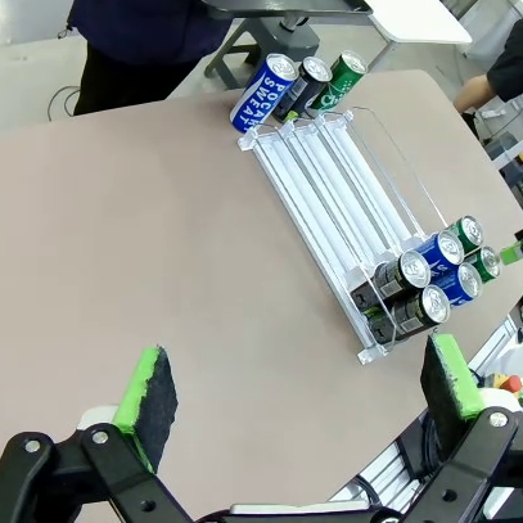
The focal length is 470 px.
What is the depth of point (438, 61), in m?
3.429
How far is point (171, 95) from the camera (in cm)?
192.1
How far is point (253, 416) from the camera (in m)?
0.522
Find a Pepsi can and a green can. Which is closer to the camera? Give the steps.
Pepsi can: pixel (441, 252), depth ≈ 59.5 cm
Green can: pixel (350, 67), depth ≈ 71.7 cm
Compare the depths: 59.5 < 71.7
Closer: Pepsi can
